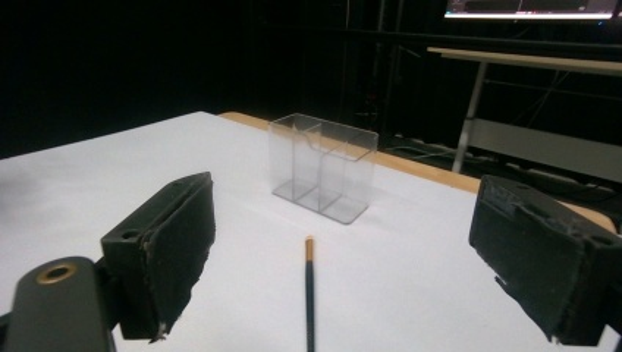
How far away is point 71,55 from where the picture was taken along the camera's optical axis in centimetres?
94.1

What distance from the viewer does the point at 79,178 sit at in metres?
0.468

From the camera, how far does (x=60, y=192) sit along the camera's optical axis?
43.1 centimetres

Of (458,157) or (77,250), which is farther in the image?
(458,157)

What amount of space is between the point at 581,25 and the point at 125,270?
1.740 metres

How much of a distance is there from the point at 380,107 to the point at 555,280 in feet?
6.841

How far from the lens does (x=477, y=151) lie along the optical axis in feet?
6.668

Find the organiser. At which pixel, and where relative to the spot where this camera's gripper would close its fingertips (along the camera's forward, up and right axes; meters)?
(323, 165), offset (0.260, 0.019, 0.006)

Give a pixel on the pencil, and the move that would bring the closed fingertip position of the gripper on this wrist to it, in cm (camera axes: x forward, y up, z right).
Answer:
(308, 294), offset (17.7, -10.1, -1.0)

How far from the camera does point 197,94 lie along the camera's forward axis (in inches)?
52.35

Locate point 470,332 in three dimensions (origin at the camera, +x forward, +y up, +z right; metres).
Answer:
(0.261, -0.129, 0.132)

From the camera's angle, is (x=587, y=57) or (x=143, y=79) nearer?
(x=587, y=57)

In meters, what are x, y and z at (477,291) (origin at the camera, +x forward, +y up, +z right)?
(0.300, -0.109, 0.158)

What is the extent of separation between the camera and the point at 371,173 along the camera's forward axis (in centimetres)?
39.5

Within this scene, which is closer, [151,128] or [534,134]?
[151,128]

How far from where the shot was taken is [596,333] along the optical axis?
6.4cm

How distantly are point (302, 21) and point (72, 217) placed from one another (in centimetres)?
131.7

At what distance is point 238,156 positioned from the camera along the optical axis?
0.557 m
